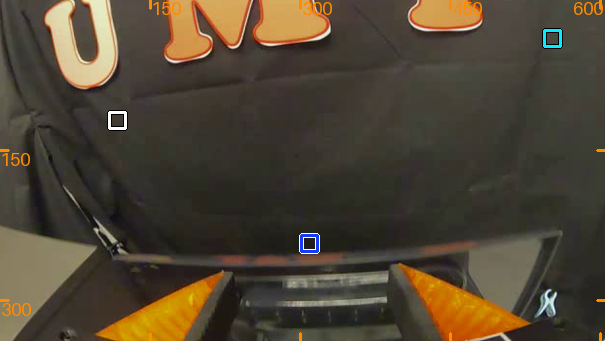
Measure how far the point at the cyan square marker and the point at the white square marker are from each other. 110.7 cm
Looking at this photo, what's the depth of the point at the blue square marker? 83.6 cm
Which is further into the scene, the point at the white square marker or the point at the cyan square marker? the point at the white square marker
